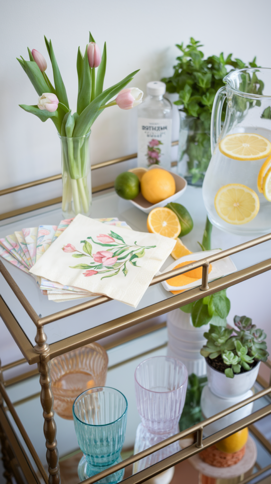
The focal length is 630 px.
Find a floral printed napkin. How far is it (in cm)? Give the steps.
Pixel: (104, 259)
Edges: (37, 261), (163, 261)
Apparent span = 163 − 37 = 126 px
Actual span ≈ 18.3 cm
Distance from the camera = focal length × actual span / apparent span = 630 × 18.3 / 126 = 91.5 cm
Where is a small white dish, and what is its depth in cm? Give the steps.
Pixel: (213, 275)
Edges: (162, 282), (231, 261)
Apparent span = √((231 − 162)² + (282 − 261)²) = 72 px
Actual span ≈ 11.1 cm
Distance from the camera = focal length × actual span / apparent span = 630 × 11.1 / 72 = 97.1 cm
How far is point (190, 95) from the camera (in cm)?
110.9
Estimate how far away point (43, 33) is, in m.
1.025
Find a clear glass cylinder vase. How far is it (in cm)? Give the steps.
Pixel: (76, 176)
Edges: (76, 137), (76, 215)
Apparent span = 215 − 137 = 78 px
Actual span ≈ 12.6 cm
Distance from the camera = focal length × actual span / apparent span = 630 × 12.6 / 78 = 101.8 cm
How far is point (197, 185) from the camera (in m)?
1.180
